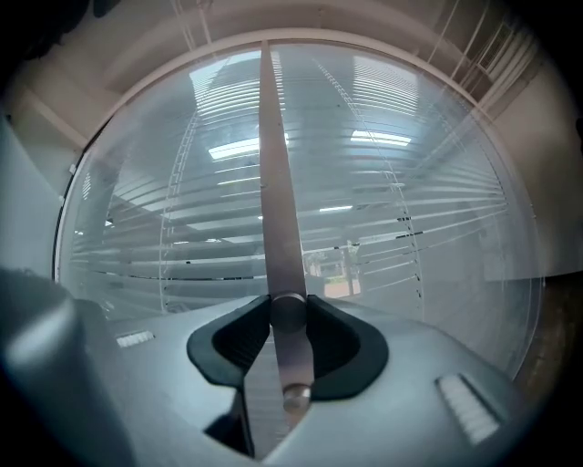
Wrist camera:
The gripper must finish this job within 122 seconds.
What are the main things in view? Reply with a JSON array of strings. ["black gripper fingers", "pale gripper body", "round metal pieces", "long flat strip", "glass", "blinds", "bright lights or reflections"]
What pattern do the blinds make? They make a pattern of horizontal stripes.
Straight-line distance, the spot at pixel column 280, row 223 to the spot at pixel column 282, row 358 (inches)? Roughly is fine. 5 in.
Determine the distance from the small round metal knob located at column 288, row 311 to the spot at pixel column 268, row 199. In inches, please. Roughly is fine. 4 in.
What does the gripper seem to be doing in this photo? Gripping a small round knob
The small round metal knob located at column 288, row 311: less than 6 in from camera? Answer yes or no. Yes.
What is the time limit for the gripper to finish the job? The time limit is 122 seconds.
